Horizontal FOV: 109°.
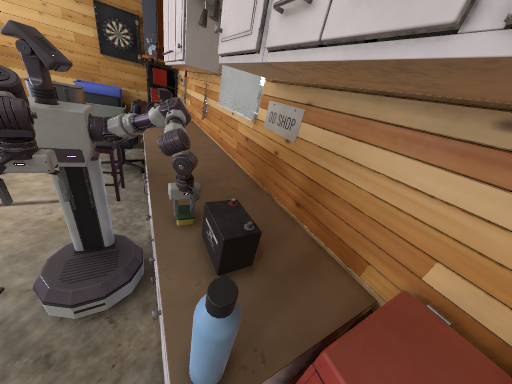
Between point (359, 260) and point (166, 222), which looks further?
point (166, 222)

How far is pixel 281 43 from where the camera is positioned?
46.1cm

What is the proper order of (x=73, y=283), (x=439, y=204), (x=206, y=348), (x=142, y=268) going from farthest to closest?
(x=142, y=268)
(x=73, y=283)
(x=439, y=204)
(x=206, y=348)

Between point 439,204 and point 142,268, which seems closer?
point 439,204

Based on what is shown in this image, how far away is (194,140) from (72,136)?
1035 millimetres

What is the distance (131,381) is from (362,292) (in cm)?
122.0

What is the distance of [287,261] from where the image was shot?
0.67 meters

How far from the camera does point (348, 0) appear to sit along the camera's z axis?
31.2 centimetres

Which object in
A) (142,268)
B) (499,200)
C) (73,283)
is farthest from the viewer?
(142,268)

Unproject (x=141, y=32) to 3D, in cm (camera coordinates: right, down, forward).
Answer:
(-208.5, -290.4, 335.7)

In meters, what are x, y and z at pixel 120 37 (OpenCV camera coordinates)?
(-2.368, -2.700, 3.222)

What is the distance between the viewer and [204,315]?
0.877 feet

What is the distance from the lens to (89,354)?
0.99 metres

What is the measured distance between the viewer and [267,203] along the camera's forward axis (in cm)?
100.7

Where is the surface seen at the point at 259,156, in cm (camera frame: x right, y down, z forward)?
(2.2, -22.5, 116.6)

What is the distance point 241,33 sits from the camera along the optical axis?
0.63m

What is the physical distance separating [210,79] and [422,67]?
1.97 m

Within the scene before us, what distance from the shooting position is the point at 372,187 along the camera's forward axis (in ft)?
1.96

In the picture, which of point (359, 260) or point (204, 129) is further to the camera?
point (204, 129)

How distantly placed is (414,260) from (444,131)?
1.134ft

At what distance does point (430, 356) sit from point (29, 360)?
1676mm

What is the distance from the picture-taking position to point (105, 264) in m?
1.19

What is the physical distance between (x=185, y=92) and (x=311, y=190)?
280.0 centimetres
